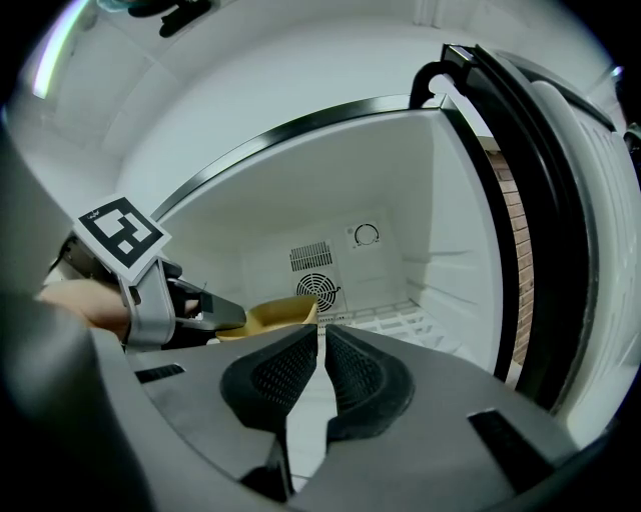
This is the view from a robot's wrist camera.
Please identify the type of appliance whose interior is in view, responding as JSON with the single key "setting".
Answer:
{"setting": "an open refrigerator or freezer"}
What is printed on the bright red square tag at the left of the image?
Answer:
The square tag at the left is not red; it is white with a black-and-white marker pattern printed on it.
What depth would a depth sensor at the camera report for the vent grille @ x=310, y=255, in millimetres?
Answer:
Along the camera's viewing axis, the vent grille @ x=310, y=255 is 326 millimetres out.
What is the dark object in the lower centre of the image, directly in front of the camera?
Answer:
It is a pair of black, textured gripper fingers.
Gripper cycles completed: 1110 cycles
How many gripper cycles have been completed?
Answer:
A total of 1110 gripper cycles have been completed.
